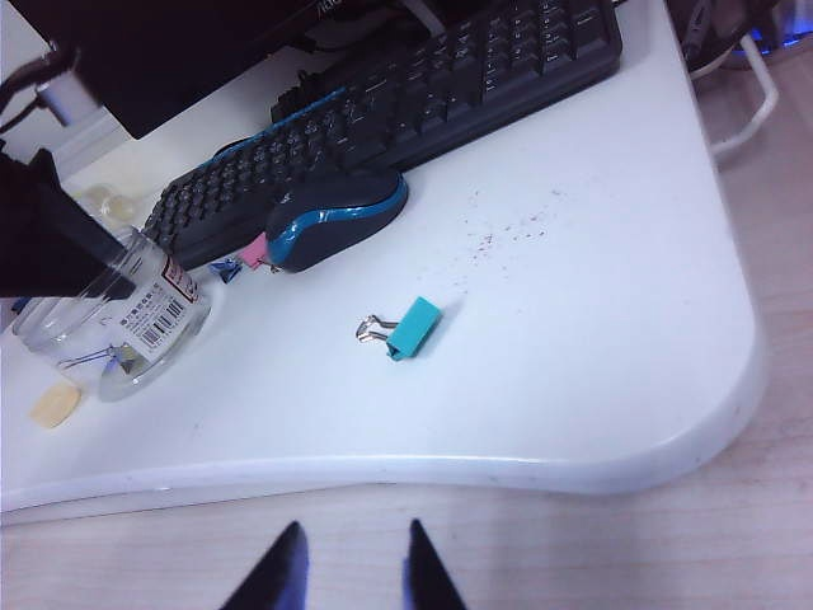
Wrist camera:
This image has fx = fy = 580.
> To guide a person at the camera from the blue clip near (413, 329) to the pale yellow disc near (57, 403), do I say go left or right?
left
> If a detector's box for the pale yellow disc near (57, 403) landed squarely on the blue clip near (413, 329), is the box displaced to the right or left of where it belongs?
right
